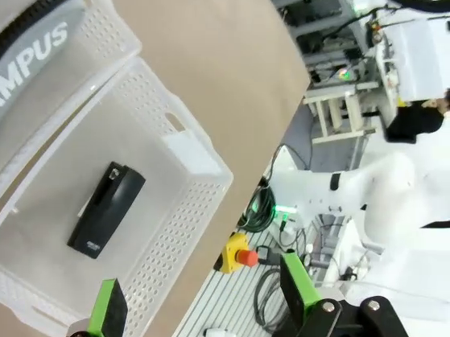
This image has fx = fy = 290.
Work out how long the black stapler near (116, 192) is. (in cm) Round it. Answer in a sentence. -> Measured along its longest side, the black stapler near (116, 192) is about 11 cm.
